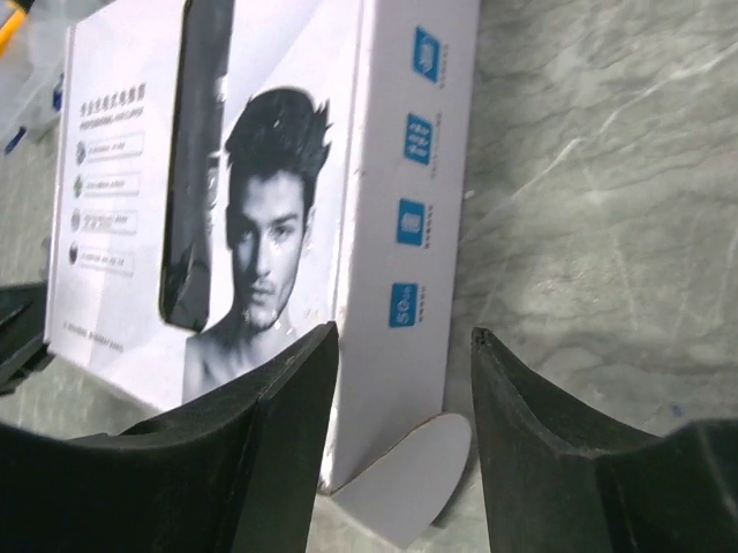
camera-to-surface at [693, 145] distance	5.6 in.
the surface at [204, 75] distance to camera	8.6 in.
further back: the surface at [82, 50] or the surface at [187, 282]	The surface at [82, 50].
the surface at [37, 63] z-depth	18.0 in.
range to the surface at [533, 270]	7.0 in.
